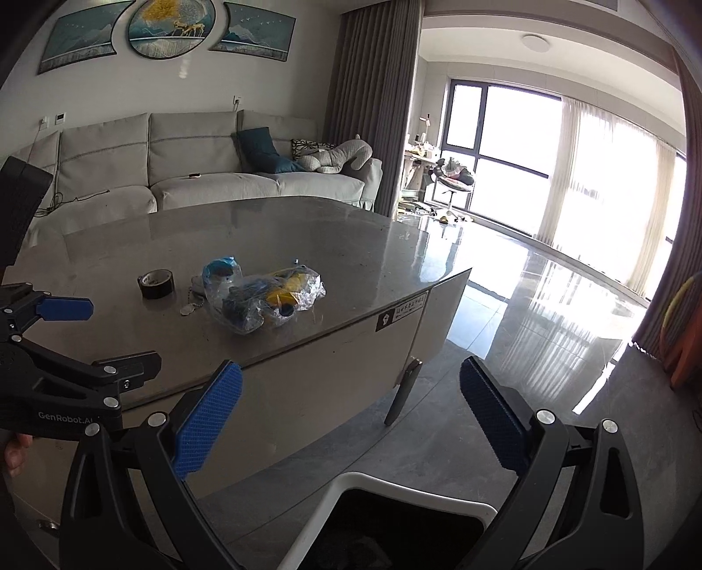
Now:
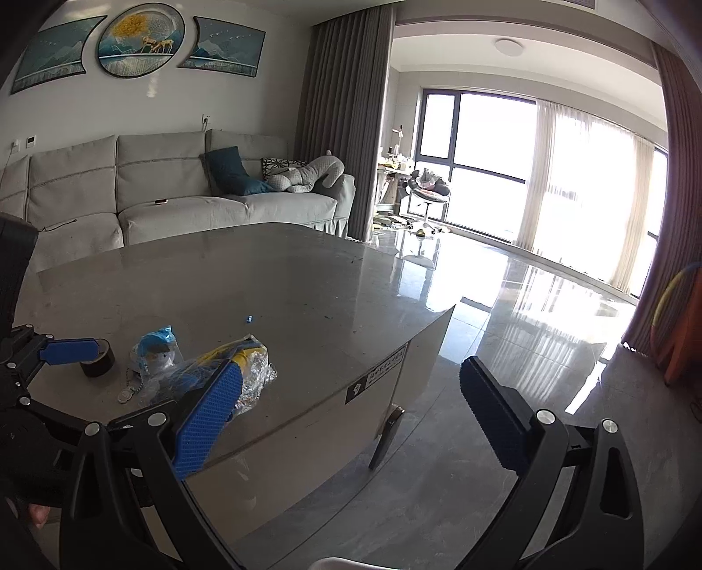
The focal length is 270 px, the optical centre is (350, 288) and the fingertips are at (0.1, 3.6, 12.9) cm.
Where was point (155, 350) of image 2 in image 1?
[220, 272]
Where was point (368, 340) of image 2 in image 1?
[396, 282]
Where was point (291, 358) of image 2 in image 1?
[333, 288]
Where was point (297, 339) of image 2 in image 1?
[337, 277]
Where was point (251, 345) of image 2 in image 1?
[304, 271]
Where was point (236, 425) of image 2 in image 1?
[290, 326]
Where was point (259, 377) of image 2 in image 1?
[313, 289]
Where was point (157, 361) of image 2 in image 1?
[220, 283]
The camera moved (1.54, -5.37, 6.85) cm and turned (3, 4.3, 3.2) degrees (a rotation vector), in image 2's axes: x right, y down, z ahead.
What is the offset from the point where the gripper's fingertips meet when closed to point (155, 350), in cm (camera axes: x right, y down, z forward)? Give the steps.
In image 1: (220, 272)
Lens distortion: too large to triangulate
Depth ≈ 20.9 cm
Right of the camera ≈ -19.2 cm
Down from the camera ≈ 6.0 cm
Offset = (right, down, depth) − fingertips = (-19.2, 6.0, 20.9) − (0.1, 3.6, 12.9) = (-19.3, 2.4, 8.0) cm
Between the fingers? no
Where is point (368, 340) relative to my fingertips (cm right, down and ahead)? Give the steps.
In image 1: (396, 282)
Lens distortion: small
Without the rotation = (396, 282) rotated by (-3, -4.3, -3.2) degrees = (375, 294)
Disparity in y = 294 − 340 = -46 px
Pixels from centre = 294 − 288 = 6 px
Depth = (focal length × move down − pixels from centre × move ahead) / disparity = (270 × (-5.37) − 6 × 6.85) / (-46) = (-1449.9 − 41.1) / (-46) = -1491 / (-46) = 32.4 cm
Right of the camera = (x − centre x) × depth / focal length = (368 − 350) × 32.4 / 270 = 2.2 cm
Down from the camera = (y − centre y) × depth / focal length = (340 − 288) × 32.4 / 270 = 6.2 cm
Offset = (right, down, depth) − fingertips = (2.2, 6.2, 32.4) − (0.1, 3.6, 12.9) = (2.1, 2.6, 19.5) cm
Between the fingers? no
